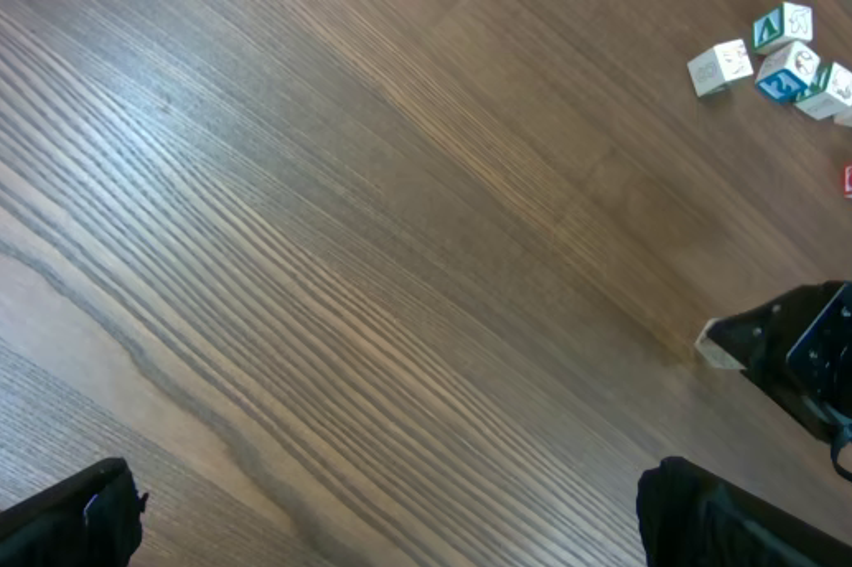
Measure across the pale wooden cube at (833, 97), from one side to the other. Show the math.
Actual span ≈ 3.7 cm
Opposite edges: (814, 81), (846, 108)
Apparent span = sqrt((846 - 814)^2 + (108 - 81)^2) = 42 px
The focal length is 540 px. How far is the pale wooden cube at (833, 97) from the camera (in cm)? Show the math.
Distance = focal length * actual span / apparent span = 540 * 3.7 / 42 = 47.6 cm
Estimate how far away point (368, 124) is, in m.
0.37
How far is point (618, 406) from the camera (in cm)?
40.3
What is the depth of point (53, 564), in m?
0.07
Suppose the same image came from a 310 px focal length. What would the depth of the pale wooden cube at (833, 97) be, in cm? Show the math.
Distance = focal length * actual span / apparent span = 310 * 3.7 / 42 = 27.3 cm
